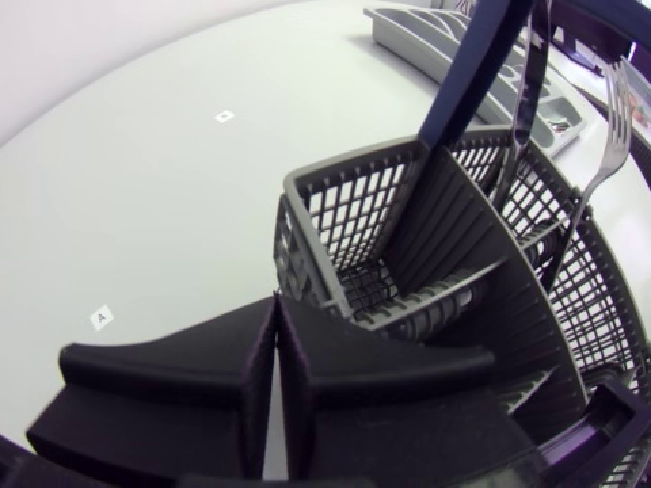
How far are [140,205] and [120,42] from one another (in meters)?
0.350

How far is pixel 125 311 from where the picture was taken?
18.4cm

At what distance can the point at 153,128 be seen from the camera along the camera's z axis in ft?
0.917

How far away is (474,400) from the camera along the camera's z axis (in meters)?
0.044

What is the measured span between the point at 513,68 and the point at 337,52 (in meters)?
0.326

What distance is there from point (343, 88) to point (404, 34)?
14.8 cm

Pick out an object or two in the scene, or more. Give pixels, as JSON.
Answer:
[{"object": "silver fork", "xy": [613, 155]}, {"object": "basket wall", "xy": [323, 231]}]

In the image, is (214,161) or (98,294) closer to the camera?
(98,294)

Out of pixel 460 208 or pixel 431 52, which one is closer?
pixel 460 208

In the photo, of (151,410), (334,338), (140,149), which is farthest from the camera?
(140,149)

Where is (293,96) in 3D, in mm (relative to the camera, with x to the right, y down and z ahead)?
(-33, -169, 323)

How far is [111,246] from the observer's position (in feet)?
0.678

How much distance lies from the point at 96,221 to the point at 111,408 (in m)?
0.251

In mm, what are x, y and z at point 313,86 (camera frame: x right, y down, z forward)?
(-9, -192, 340)

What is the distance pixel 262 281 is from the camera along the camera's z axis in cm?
21.2

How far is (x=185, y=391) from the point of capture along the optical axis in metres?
0.037

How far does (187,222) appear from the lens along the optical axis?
0.227 m

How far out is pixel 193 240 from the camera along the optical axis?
0.721ft
